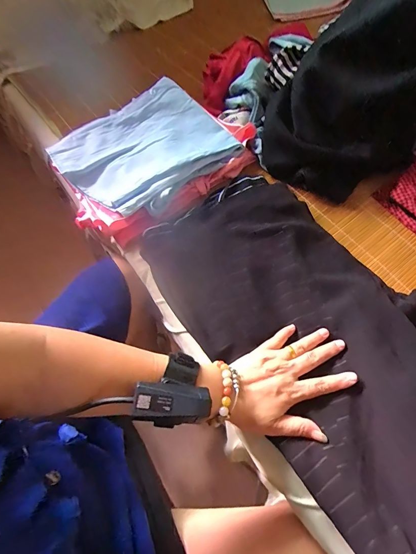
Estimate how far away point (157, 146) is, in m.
0.524
